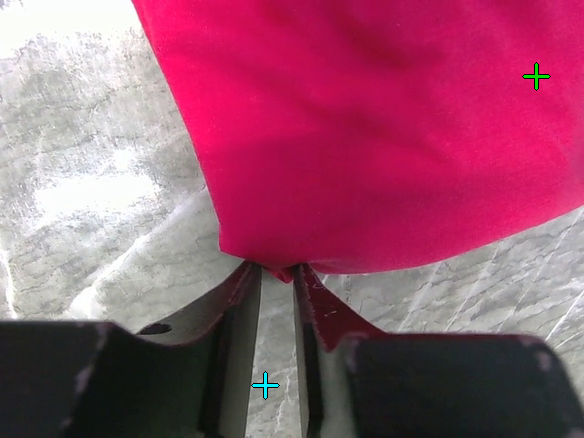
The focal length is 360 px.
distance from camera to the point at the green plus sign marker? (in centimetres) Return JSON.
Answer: {"answer_cm": 12.5}
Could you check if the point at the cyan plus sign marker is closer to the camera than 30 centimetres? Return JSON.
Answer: {"answer": true}
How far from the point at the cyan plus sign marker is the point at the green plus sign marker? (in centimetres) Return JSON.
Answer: {"answer_cm": 18.2}
